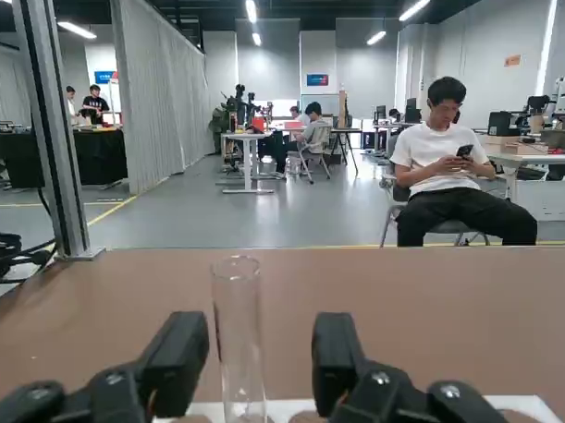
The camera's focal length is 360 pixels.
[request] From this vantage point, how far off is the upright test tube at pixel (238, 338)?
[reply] 5.3 inches.
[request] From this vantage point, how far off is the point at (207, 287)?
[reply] 19.5 inches.
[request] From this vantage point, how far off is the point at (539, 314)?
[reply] 16.6 inches.
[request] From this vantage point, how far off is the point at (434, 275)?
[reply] 20.5 inches.
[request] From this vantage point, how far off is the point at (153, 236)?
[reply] 121.7 inches.
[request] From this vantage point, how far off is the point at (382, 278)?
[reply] 20.4 inches.
